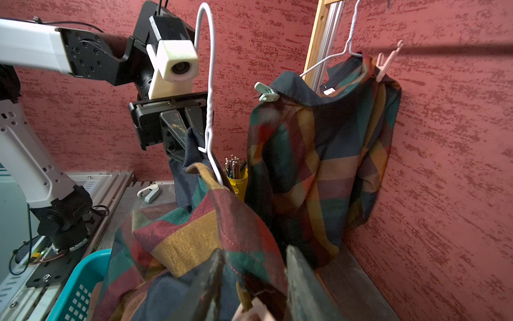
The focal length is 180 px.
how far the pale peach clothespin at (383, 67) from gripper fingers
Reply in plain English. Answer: Right now, the pale peach clothespin at (383, 67) is 0.446 meters from the gripper tips.
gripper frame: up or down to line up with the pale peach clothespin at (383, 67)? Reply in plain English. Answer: In gripper coordinates, the vertical direction toward the pale peach clothespin at (383, 67) is up.
